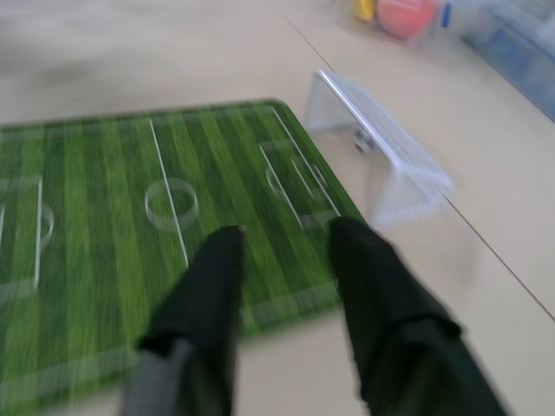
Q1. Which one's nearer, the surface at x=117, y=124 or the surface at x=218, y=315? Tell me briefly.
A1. Closer: the surface at x=218, y=315

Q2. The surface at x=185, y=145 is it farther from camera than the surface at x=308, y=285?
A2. yep

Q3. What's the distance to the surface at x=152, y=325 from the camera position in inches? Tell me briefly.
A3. 2.4 inches from the camera.

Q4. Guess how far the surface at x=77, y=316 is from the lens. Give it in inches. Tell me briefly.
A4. Roughly 6.4 inches from the viewpoint.

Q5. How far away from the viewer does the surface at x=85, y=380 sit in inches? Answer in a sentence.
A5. It's roughly 5.7 inches from the lens.

